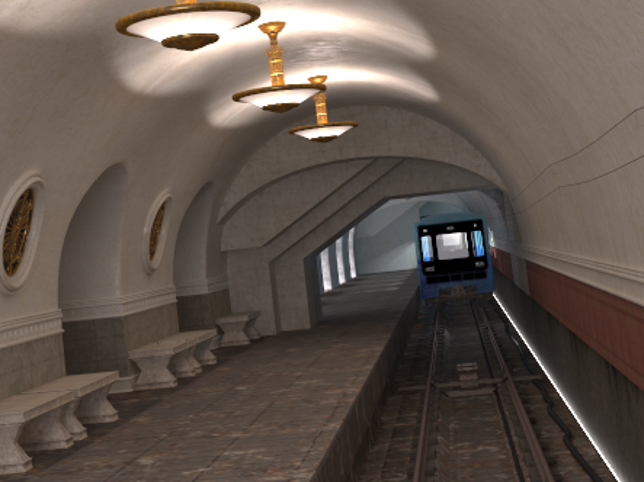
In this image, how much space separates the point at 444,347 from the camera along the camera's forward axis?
98.5 feet

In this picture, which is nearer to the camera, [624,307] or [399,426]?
[624,307]

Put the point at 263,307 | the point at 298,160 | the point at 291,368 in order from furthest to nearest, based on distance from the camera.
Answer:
the point at 263,307 > the point at 298,160 > the point at 291,368

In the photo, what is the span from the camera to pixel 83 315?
16.9 meters

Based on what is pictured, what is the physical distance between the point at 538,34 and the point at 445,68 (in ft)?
19.7

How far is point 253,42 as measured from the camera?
47.5ft

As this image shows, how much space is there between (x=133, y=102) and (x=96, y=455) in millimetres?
4272

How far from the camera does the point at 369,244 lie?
60897 millimetres

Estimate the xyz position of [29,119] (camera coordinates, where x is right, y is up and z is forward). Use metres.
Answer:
(-2.66, 1.10, 11.55)

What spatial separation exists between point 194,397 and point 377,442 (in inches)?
119

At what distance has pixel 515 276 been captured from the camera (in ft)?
93.1

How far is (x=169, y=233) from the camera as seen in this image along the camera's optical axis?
769 inches

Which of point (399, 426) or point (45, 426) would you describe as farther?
point (399, 426)

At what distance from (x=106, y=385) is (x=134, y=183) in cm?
350

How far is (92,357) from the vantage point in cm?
1686

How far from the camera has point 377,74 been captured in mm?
18005

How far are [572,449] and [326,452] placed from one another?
5.31m

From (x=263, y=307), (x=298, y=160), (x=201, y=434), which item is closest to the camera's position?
(x=201, y=434)

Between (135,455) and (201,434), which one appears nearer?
(135,455)

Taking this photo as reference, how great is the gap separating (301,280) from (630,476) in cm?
1367

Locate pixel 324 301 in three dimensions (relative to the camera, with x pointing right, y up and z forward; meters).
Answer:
(0.07, -1.69, 36.84)

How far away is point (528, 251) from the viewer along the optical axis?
22.1 m

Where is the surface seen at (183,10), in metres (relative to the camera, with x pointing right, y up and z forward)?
(-0.90, 1.50, 8.27)
